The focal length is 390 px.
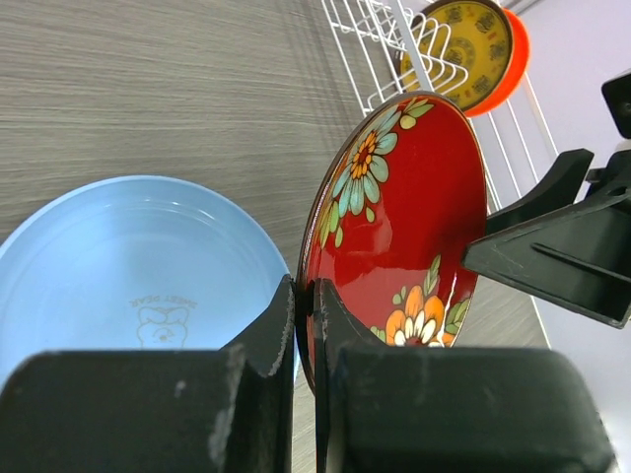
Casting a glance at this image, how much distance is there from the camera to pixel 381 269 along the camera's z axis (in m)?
0.191

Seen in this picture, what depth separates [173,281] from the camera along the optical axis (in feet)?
0.880

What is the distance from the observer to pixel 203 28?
353mm

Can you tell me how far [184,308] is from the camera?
0.269 meters

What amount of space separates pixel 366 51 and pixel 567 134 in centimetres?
39.8

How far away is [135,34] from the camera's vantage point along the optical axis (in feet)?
1.006

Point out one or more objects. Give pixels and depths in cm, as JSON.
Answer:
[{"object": "orange plate", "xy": [513, 61], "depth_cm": 50.3}, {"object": "yellow plate", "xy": [462, 47], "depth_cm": 49.7}, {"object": "dish rack", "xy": [360, 44], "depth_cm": 51.3}]

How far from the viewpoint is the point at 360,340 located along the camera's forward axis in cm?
8.7

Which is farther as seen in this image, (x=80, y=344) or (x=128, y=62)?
(x=128, y=62)

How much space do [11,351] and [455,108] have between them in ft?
0.849

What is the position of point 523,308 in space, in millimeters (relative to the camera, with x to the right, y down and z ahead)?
(325, 111, 605)

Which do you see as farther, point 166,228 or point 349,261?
point 166,228

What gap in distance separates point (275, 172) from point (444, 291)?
0.197 m

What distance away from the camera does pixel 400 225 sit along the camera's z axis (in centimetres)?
19.6

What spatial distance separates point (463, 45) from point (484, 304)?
0.346 meters

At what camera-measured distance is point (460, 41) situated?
498mm

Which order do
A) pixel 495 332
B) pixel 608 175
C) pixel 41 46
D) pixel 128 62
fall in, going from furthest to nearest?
pixel 495 332, pixel 128 62, pixel 41 46, pixel 608 175

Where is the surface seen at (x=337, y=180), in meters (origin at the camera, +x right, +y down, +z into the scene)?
(0.008, -0.021, 0.140)
